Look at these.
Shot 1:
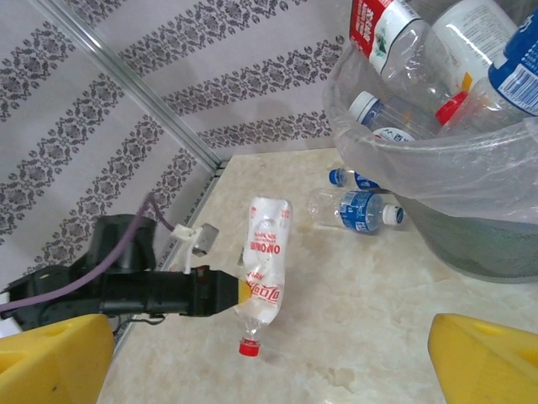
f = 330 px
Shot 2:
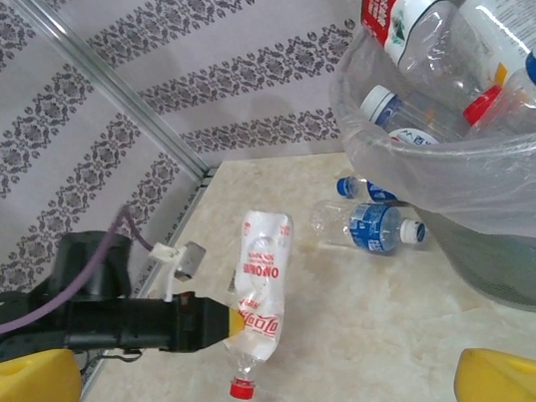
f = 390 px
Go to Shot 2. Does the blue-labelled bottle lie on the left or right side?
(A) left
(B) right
B

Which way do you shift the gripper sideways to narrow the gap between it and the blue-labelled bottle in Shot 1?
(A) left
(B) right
B

